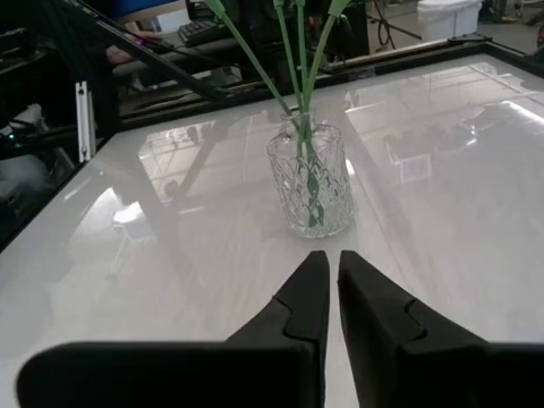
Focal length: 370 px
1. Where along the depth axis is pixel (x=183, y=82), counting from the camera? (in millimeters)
698 millimeters from the camera.
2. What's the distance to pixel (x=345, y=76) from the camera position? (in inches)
It's roughly 27.1 inches from the lens.
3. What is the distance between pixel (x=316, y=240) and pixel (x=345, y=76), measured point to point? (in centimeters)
The distance is about 46.6 centimeters.
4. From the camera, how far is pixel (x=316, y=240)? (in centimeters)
Roughly 32.7 centimeters.
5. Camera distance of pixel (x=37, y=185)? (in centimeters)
Somewhere near 58.7 centimeters.
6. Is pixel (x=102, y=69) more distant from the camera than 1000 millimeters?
Nope
